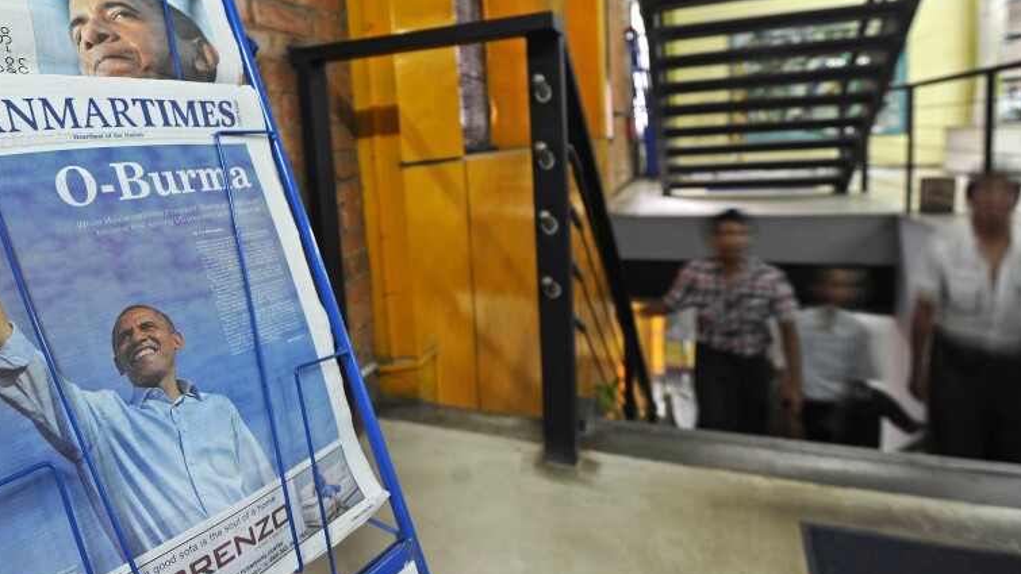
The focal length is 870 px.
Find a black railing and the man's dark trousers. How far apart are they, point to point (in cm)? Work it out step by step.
Black railing: pixel (549, 200), depth ≈ 199.3 cm
Man's dark trousers: pixel (732, 390), depth ≈ 293.2 cm
Difference in the image plane ≈ 90.2 cm
Depth difference = 293.2 − 199.3 = 93.9 cm
Total distance = √(difference in the image plane² + depth difference²) = √(90.2² + 93.9²) = 130.2 cm
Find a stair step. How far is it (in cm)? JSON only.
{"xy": [782, 22], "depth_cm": 480.3}
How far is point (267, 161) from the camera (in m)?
1.30
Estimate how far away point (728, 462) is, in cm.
208.0
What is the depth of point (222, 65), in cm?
129.1
